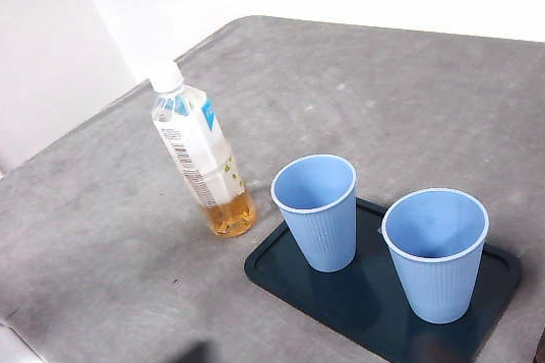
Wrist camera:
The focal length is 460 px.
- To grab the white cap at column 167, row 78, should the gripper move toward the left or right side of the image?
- left
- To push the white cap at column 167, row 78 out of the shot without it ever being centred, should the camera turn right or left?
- right
